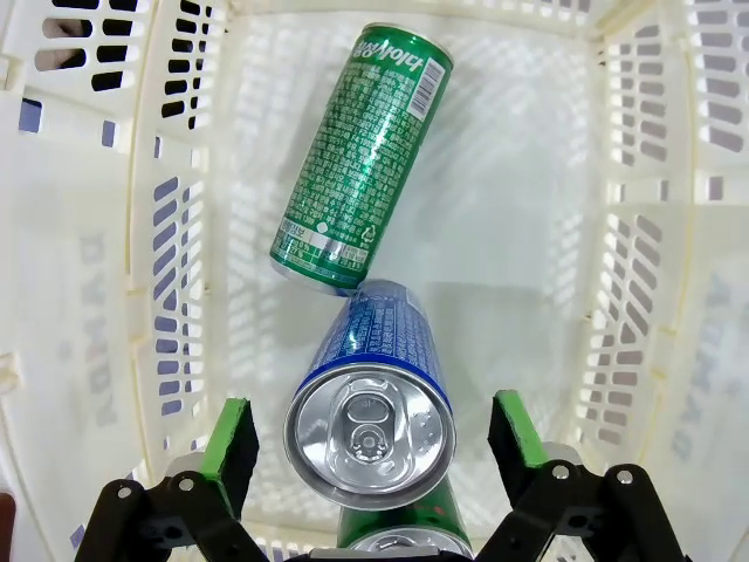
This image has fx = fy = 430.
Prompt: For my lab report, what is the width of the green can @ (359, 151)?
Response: 1.9 inches

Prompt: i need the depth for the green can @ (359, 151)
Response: 7.3 inches

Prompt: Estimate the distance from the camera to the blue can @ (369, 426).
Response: 4.7 inches

